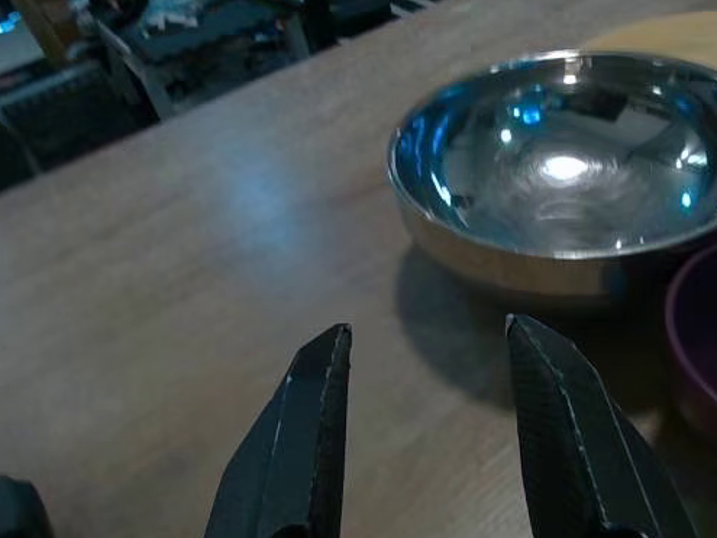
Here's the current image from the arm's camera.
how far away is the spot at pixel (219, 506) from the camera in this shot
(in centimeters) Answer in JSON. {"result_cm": 7}
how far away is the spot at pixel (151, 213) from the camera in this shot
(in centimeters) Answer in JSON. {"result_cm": 43}
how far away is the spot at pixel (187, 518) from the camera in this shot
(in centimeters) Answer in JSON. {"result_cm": 24}
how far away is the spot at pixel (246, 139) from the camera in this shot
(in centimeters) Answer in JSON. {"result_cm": 48}
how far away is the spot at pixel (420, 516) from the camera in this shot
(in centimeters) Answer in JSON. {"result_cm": 22}
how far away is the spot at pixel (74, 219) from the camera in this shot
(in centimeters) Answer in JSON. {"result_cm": 45}
